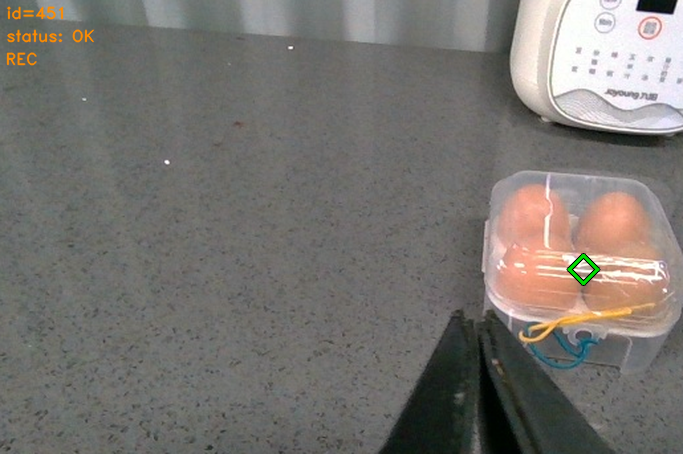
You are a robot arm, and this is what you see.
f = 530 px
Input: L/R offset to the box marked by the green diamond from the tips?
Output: right 7.1 cm
